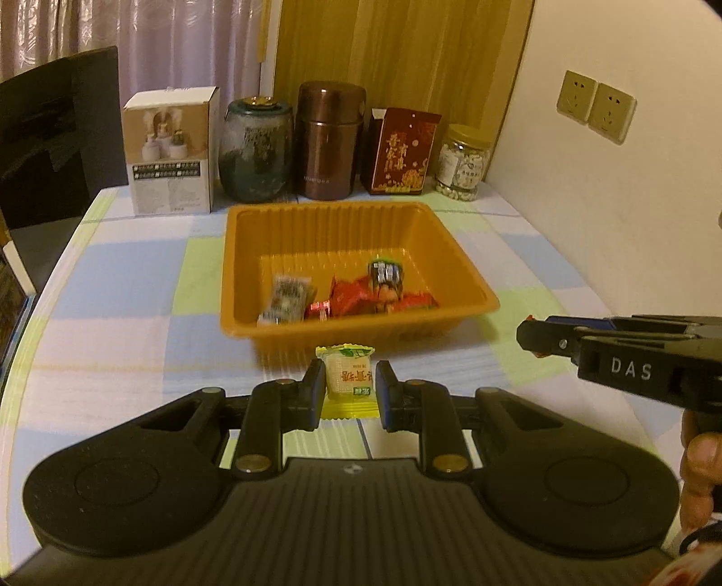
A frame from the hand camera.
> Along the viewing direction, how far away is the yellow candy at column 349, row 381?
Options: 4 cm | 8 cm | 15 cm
15 cm
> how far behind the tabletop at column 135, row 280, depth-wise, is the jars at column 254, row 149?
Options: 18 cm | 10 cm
10 cm
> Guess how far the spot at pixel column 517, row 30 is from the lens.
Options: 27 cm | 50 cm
50 cm
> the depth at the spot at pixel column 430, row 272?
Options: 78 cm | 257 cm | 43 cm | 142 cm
43 cm
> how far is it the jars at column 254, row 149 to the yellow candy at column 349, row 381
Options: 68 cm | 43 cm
43 cm
